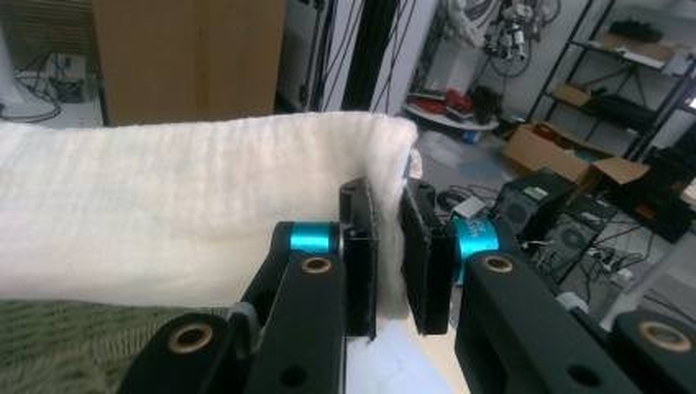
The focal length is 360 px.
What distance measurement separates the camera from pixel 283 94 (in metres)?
2.26

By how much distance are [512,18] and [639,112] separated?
3.367ft

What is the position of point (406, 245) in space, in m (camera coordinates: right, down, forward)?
(0.015, 0.013, 0.092)

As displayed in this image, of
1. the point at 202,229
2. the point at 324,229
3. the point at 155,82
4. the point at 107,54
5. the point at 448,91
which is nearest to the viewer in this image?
the point at 324,229

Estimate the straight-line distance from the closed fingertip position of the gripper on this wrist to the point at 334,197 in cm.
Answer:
3.9

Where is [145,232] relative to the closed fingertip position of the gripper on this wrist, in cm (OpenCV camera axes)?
(-9.7, 0.9, 4.3)

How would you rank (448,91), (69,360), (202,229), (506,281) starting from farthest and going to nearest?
(448,91), (69,360), (202,229), (506,281)

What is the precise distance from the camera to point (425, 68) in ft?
9.37

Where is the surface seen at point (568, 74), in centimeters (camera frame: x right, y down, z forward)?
(171.1, -94.2, 274.1)

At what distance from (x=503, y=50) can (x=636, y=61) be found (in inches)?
31.62

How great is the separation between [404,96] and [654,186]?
1.63 metres

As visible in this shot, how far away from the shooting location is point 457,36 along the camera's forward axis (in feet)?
8.47

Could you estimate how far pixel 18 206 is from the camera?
0.15 meters

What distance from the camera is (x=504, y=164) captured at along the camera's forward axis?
2538 millimetres

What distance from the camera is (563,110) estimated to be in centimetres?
279.0

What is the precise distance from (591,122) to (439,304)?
3205 mm

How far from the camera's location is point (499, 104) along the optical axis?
118.51 inches

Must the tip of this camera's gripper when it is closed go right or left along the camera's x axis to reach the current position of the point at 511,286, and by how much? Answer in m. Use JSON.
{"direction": "right", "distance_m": 0.019}

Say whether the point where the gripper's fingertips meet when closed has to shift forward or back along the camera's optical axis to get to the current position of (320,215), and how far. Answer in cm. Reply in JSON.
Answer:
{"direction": "forward", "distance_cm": 3.8}

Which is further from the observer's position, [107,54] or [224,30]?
[224,30]

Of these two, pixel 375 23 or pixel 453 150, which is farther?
pixel 453 150

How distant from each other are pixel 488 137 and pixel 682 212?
1314 millimetres

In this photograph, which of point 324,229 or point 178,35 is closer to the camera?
point 324,229

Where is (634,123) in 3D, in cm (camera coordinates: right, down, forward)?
(187.4, -47.3, 231.3)

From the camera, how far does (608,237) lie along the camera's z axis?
6.525 ft

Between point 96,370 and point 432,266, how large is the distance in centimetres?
33.1

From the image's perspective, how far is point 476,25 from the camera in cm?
244.0
